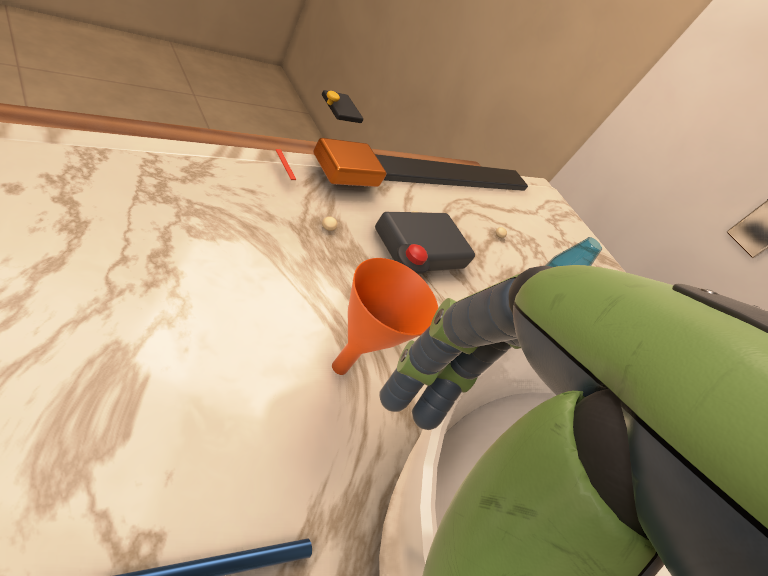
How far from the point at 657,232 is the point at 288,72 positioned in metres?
2.04

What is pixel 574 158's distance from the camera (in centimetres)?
138.0

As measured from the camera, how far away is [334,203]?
2.304ft

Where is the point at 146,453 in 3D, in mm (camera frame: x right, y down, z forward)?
(-182, 126, 386)

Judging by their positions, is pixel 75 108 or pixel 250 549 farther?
pixel 75 108

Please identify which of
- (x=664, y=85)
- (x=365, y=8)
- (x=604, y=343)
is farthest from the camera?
(x=365, y=8)

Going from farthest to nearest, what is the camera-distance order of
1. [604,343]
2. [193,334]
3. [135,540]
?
[193,334] > [135,540] > [604,343]

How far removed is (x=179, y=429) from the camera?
0.41 m

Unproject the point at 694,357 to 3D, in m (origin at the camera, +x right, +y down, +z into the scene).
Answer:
(0.041, 0.009, 0.067)

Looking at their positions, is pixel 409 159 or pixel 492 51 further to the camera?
pixel 492 51

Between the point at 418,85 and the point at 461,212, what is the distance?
3.950 ft

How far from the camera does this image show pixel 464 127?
5.681 ft

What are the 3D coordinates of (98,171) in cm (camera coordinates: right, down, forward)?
(-30.4, -12.4, 53.8)

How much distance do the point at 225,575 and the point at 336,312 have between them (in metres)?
0.29

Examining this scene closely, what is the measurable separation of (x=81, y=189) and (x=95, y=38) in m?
1.98

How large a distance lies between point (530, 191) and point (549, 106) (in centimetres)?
56.8

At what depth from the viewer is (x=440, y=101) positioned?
1807mm

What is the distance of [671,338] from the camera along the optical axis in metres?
0.07

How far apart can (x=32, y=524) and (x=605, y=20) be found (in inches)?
61.21

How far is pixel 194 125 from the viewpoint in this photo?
2.00m

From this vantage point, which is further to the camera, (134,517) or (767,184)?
(767,184)

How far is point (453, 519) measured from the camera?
3.39 inches

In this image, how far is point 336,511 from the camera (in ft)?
1.41
